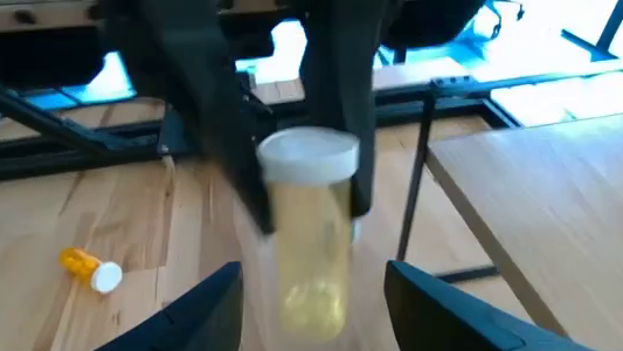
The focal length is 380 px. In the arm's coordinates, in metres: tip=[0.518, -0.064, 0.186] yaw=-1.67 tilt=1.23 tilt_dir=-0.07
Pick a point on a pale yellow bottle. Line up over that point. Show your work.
Pale yellow bottle: pixel (310, 228)
Going straight down, the gripper lands at: (321, 301)
Offset right in the picture ~ -0.003 m
Offset up in the picture ~ 0.010 m
Picture right, in the arm's axes = (cos(yaw), sin(yaw)) = (cos(-1.67), sin(-1.67)) = (-0.099, -0.995)
Picture up, in the arm's axes = (-sin(yaw), cos(yaw)) = (0.995, -0.099)
Move = offset right * picture right + offset up * picture up = -0.003 * (-0.099, -0.995) + 0.010 * (0.995, -0.099) = (0.010, 0.002) m
Target = tip + move = (0.518, -0.064) + (0.010, 0.002) = (0.528, -0.062) m
Distance to move = sqrt(0.010**2 + 0.002**2) = 0.010 m
Lined up to begin with (within 0.02 m)? 0.010 < 0.02, so yes
